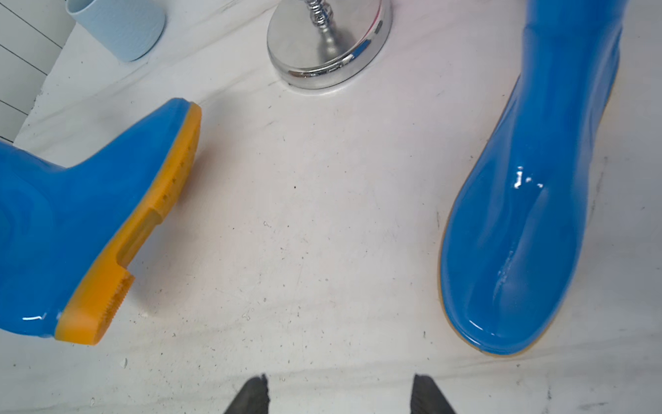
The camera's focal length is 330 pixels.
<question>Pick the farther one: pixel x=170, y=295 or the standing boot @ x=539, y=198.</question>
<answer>Pixel x=170, y=295 is more distant.</answer>
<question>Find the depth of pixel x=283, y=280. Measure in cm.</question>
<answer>About 31.2 cm from the camera.</answer>
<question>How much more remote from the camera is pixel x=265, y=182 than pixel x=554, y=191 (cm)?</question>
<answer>Estimated 16.5 cm.</answer>
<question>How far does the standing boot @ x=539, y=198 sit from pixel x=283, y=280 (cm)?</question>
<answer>It's about 21.7 cm.</answer>
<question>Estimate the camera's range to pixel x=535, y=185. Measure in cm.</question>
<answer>About 19.1 cm.</answer>
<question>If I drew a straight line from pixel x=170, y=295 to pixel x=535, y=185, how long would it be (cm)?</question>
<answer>34.4 cm or so.</answer>
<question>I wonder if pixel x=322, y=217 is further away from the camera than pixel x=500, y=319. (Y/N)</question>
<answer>Y</answer>
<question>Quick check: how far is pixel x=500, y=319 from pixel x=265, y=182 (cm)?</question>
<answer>Roughly 24.9 cm.</answer>
